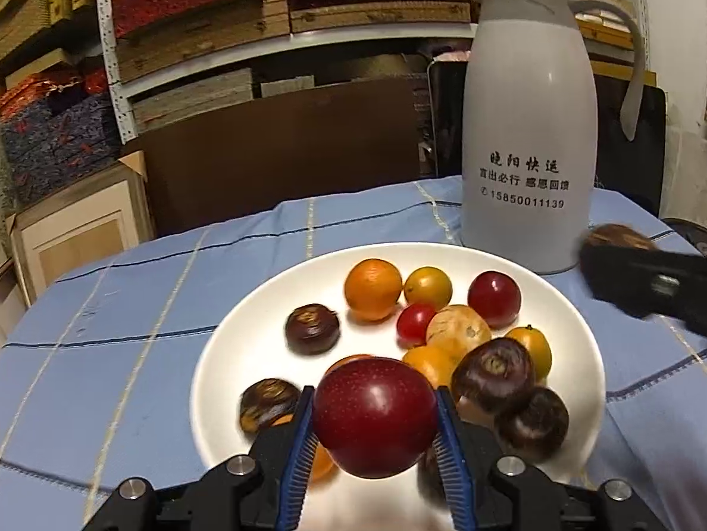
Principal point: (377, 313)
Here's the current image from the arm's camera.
Q: How is the dark red plum positioned relative to the camera? Give its x, y, z in inches, where the axes are x right, y down, z forward.
A: (0.0, 1.1, 3.7)
Q: Estimate the offset from the camera to the tall white thermos jug in inches, expressed along x right, y down, z forward.
A: (5.0, -5.0, 10.5)
